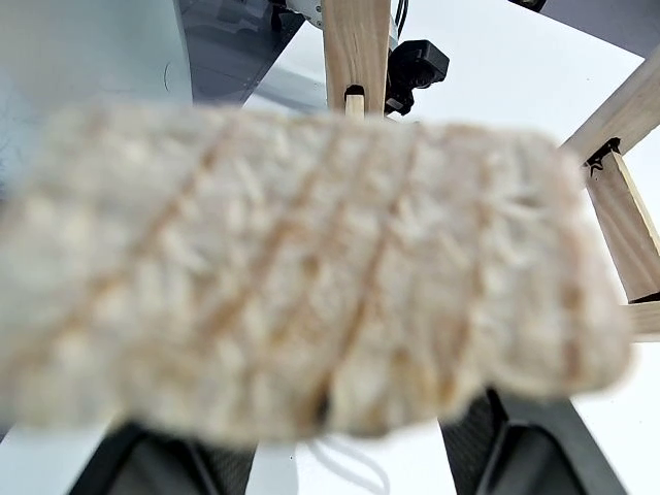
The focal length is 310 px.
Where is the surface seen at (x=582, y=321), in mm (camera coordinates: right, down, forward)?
(49, 12, 63)

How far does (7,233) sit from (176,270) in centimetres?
3.3

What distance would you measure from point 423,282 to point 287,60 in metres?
0.488

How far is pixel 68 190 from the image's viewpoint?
63 millimetres

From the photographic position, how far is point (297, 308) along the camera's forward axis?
58 millimetres

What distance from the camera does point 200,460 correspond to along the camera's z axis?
0.056m

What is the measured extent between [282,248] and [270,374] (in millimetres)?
24

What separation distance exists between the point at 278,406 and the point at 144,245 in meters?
0.040

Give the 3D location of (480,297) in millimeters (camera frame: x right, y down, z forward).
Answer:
(28, 7, 62)

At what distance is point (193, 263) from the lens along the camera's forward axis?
2.37 inches

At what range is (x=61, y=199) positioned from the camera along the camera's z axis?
62mm

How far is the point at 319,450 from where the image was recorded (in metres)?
0.220

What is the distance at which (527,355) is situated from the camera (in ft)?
0.193

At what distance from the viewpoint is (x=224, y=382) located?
0.053 meters

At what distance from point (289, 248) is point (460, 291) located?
35 millimetres

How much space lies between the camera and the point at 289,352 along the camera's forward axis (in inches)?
2.17

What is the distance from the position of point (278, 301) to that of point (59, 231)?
4.4 cm

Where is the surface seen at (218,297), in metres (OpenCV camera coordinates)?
(-0.022, 0.006, 0.058)
